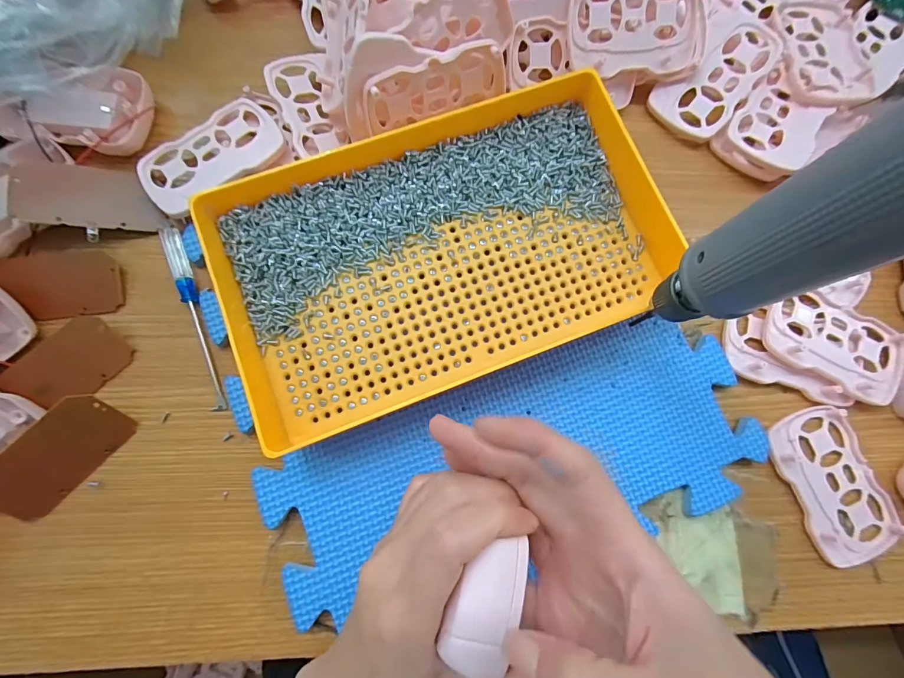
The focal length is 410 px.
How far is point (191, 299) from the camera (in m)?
0.242
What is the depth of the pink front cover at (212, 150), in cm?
25.7
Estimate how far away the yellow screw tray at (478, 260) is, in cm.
23.6
